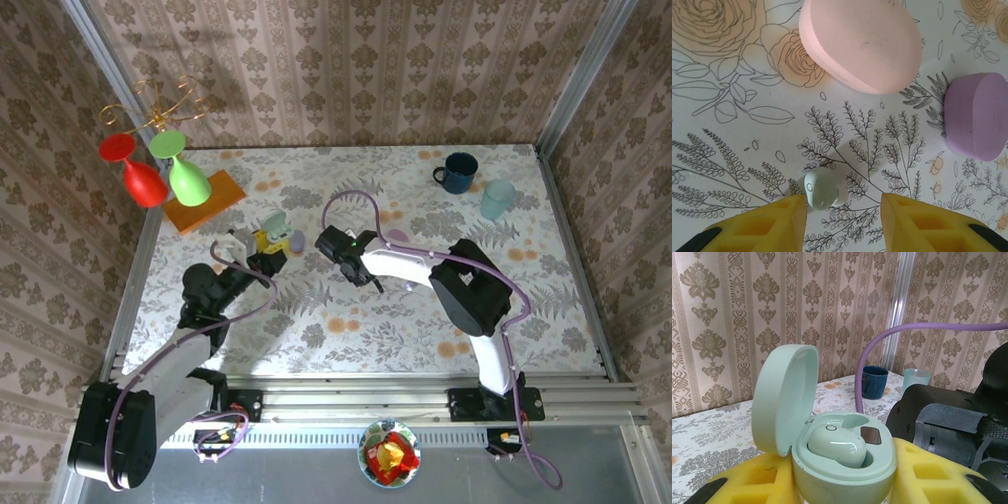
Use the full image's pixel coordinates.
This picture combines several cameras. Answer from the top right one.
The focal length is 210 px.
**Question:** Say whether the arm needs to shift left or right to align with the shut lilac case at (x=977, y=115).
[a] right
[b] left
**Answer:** a

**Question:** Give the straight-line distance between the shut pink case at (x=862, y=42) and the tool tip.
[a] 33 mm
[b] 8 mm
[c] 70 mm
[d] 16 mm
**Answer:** c

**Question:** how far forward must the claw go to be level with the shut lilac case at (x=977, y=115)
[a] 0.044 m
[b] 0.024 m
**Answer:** a

